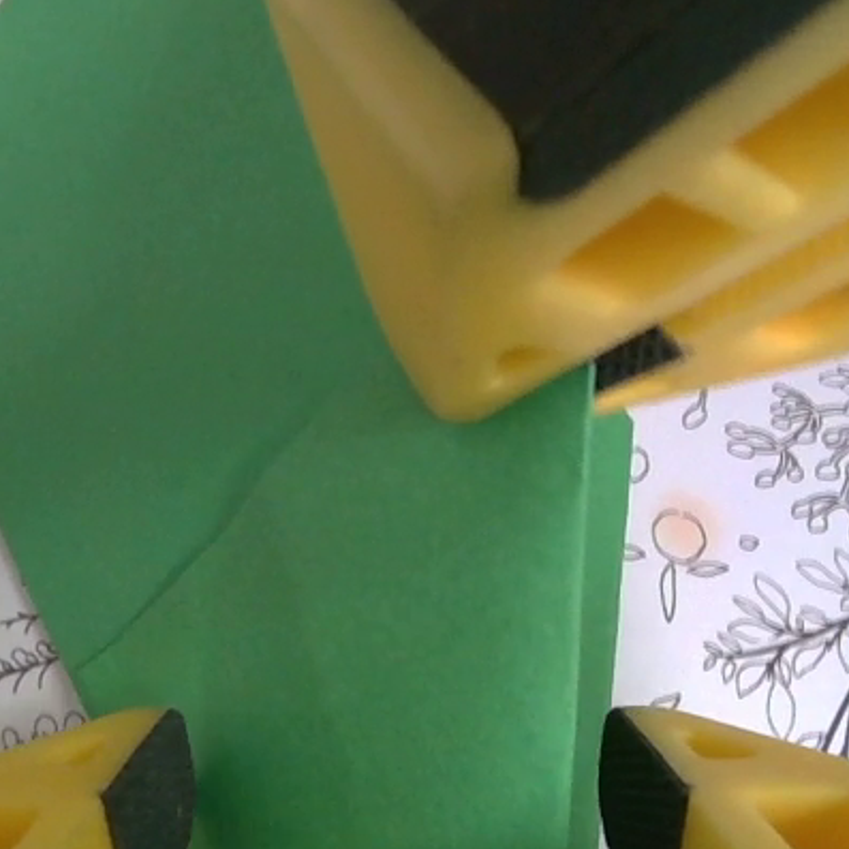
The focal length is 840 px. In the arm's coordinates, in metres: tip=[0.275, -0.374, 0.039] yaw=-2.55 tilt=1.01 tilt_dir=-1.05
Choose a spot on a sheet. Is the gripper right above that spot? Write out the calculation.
Sheet: pixel (330, 567)
Where the gripper would land: (395, 746)
Error right in the picture ≈ -0.008 m
Error up in the picture ≈ 0.015 m
Picture right, in the arm's axes = (cos(yaw), sin(yaw)) = (cos(-2.55), sin(-2.55)) = (-0.830, -0.558)
Picture up, in the arm's axes = (-sin(yaw), cos(yaw)) = (0.558, -0.830)
Move = error right × picture right + error up × picture up = -0.008 × (-0.830, -0.558) + 0.015 × (0.558, -0.830) = (0.015, -0.008) m
Goal = tip + move = (0.275, -0.374) + (0.015, -0.008) = (0.290, -0.382) m
Distance to move = √(0.015² + (-0.008)²) = 0.017 m
Lined up (within 0.02 m)? 0.017 < 0.02, so yes
